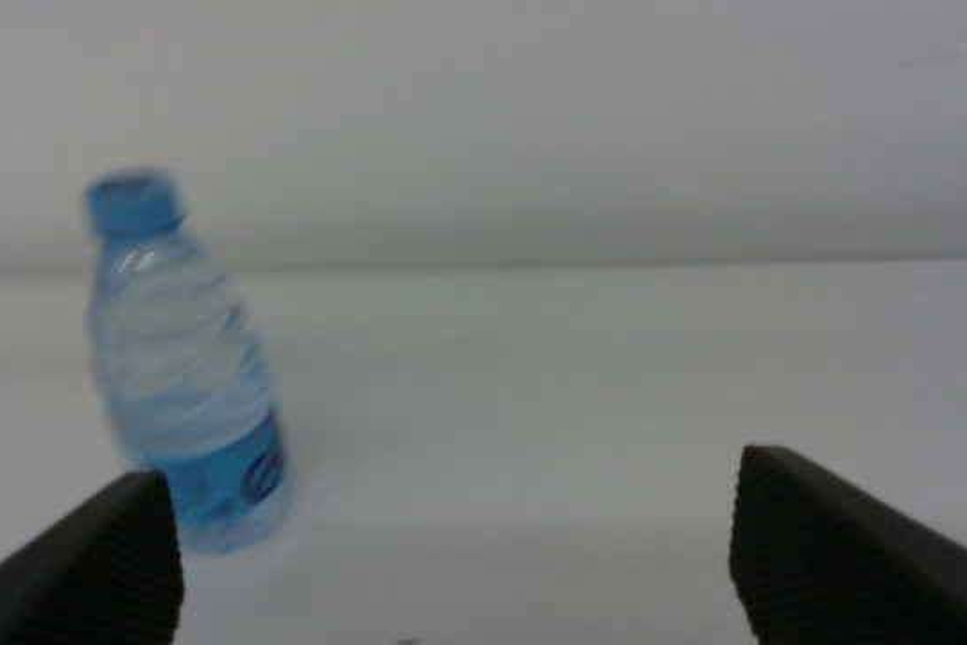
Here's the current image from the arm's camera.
If y increases upward from the bottom of the image, is the y of the bottle at x=221, y=482 minus the y of the blue cap at x=129, y=197 positive or negative?
=> negative
Which way, right or left, should you tell someone standing in front of the camera and facing it to turn so the blue cap at x=129, y=197 is straight ahead?
=> right
A puck slides from the blue cap at x=129, y=197 horizontally toward the left border of the image. Will it go over the image's central vertical line?
=> no
